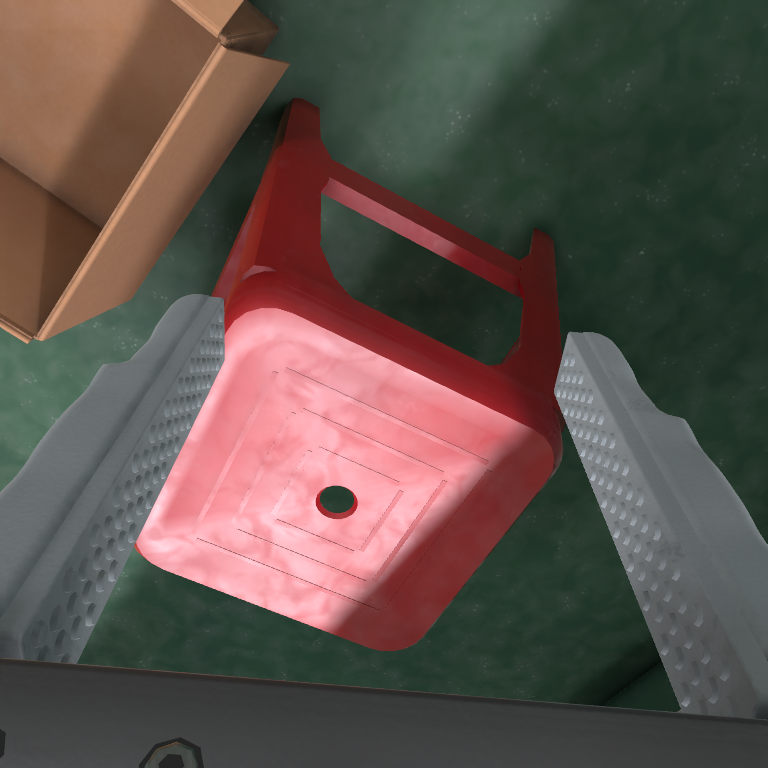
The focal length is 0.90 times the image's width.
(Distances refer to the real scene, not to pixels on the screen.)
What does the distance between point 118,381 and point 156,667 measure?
4.458 feet

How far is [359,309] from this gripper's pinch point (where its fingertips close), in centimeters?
35.0

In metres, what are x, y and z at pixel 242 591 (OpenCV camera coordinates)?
(-0.122, 0.179, 0.600)

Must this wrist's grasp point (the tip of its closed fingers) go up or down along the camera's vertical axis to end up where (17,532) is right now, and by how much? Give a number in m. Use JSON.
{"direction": "down", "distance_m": 0.028}

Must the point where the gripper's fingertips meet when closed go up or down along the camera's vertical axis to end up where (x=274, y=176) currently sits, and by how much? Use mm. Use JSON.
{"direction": "up", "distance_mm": 180}

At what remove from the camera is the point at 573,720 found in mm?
60

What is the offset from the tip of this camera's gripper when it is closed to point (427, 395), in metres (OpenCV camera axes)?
(0.029, 0.018, 0.336)

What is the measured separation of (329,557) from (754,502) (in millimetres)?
821

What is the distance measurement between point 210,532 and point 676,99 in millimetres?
715

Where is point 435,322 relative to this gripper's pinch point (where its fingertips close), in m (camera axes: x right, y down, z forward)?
(0.069, -0.076, 0.797)

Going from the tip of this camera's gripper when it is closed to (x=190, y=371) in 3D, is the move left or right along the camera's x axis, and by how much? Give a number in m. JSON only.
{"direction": "left", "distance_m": 0.041}

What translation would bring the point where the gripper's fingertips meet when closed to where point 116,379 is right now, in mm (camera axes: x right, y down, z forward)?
(-50, 8, -45)

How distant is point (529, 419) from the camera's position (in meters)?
0.518

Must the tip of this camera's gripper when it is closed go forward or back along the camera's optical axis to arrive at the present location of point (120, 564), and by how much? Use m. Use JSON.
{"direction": "back", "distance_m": 0.062}

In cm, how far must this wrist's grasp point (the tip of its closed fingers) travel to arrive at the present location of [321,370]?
33.3

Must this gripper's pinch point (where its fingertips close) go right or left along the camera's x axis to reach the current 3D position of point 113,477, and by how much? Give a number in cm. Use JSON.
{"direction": "left", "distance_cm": 4.1}

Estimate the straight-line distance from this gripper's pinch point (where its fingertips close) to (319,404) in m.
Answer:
0.348

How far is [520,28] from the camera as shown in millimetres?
790

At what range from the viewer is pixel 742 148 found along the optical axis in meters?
0.848

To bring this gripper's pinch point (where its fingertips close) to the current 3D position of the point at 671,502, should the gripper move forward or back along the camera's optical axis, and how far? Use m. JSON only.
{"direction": "back", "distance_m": 0.060}
